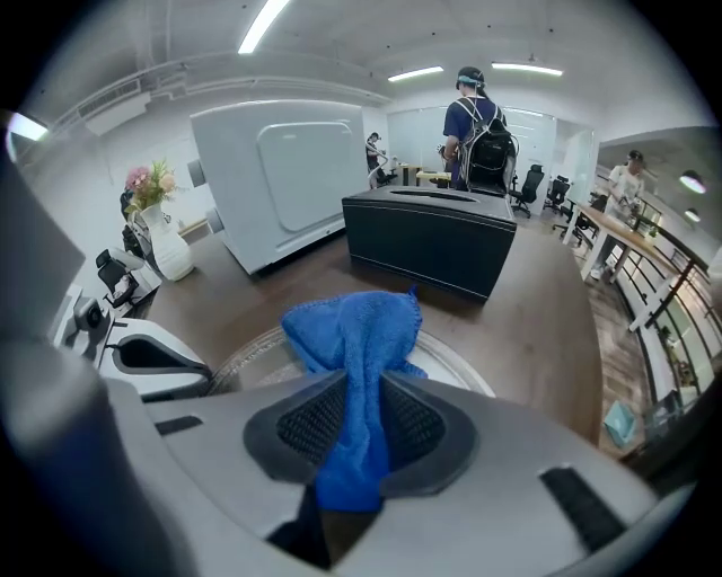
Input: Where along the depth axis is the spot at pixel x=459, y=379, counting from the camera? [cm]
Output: 11.3
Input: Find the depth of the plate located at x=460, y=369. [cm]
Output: 12.0
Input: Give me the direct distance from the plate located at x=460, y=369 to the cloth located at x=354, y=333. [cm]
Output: 9.2
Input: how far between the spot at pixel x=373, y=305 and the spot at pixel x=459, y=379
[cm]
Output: 9.0
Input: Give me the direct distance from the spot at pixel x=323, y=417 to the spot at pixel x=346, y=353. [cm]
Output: 4.3
